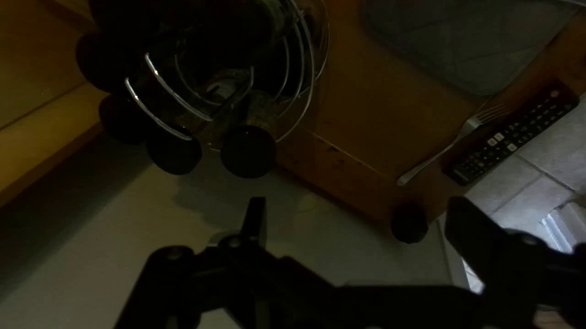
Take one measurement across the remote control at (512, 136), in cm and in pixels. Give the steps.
Actual size: about 4.2 cm
Endpoints: (502, 122), (520, 147)
Apparent size = sqrt((520 - 502)^2 + (147 - 122)^2) = 31 px
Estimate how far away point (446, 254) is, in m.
0.62
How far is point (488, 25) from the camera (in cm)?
37.9
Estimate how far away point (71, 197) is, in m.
0.39
